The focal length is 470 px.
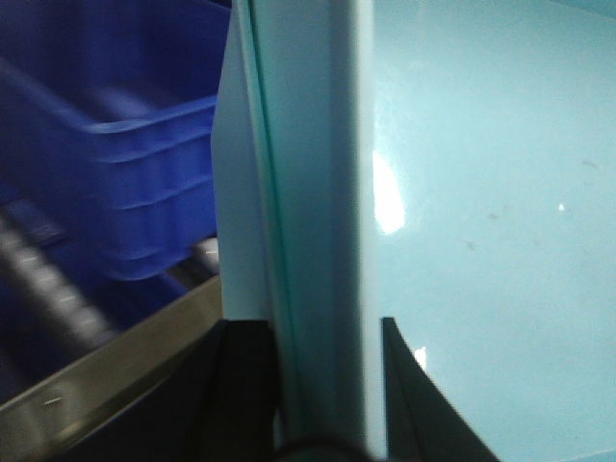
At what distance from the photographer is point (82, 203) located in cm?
45.9

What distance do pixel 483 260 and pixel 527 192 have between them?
0.143 ft

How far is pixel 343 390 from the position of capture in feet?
0.29

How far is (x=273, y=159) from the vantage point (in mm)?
101

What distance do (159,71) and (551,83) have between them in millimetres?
658

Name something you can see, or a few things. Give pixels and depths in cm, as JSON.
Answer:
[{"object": "pale bin wall", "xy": [309, 193], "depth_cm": 9.0}]

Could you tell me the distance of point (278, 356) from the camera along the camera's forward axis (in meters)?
0.10

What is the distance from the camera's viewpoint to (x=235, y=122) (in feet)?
0.41

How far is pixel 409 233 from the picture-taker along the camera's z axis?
6.99 inches

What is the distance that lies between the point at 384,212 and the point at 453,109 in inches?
2.16

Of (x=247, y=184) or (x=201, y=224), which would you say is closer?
(x=247, y=184)

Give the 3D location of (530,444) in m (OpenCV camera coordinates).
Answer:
(0.092, 0.092, 0.190)

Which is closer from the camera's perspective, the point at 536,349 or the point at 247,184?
the point at 247,184

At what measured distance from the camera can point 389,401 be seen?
8.0 cm

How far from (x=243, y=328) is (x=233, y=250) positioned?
41mm

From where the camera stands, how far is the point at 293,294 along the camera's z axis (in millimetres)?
98

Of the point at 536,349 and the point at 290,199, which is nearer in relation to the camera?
the point at 290,199

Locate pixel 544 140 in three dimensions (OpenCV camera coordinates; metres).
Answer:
(0.114, -0.033, 0.222)
